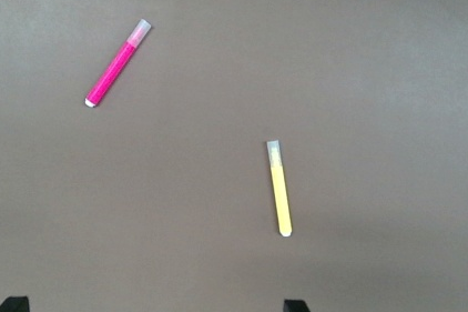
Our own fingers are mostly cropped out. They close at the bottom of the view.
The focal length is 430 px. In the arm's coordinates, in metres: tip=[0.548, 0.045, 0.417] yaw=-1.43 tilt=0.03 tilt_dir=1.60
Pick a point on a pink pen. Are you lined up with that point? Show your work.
Pink pen: pixel (117, 64)
Where the gripper would land: (188, 163)
Offset right in the image ~ -0.092 m
Offset up in the image ~ 0.131 m
Image right, in the arm's axes = (cos(yaw), sin(yaw)) = (cos(-1.43), sin(-1.43)) = (0.140, -0.990)
Image up, in the arm's axes = (-sin(yaw), cos(yaw)) = (0.990, 0.140)
Move = offset right * image right + offset up * image up = -0.092 * (0.140, -0.990) + 0.131 * (0.990, 0.140) = (0.117, 0.109) m
Goal = tip + move = (0.548, 0.045) + (0.117, 0.109) = (0.665, 0.154) m
Distance to move = sqrt(0.117**2 + 0.109**2) = 0.160 m
Lined up (within 0.02 m)? 0.160 >= 0.02, so no
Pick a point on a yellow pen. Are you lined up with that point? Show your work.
Yellow pen: pixel (280, 190)
Where the gripper would land: (188, 163)
Offset right in the image ~ 0.123 m
Offset up in the image ~ -0.038 m
Image right, in the arm's axes = (cos(yaw), sin(yaw)) = (cos(-1.43), sin(-1.43)) = (0.140, -0.990)
Image up, in the arm's axes = (-sin(yaw), cos(yaw)) = (0.990, 0.140)
Move = offset right * image right + offset up * image up = 0.123 * (0.140, -0.990) + (-0.038) * (0.990, 0.140) = (-0.020, -0.127) m
Goal = tip + move = (0.548, 0.045) + (-0.020, -0.127) = (0.528, -0.082) m
Distance to move = sqrt((-0.020)**2 + (-0.127)**2) = 0.129 m
Lined up (within 0.02 m)? 0.129 >= 0.02, so no
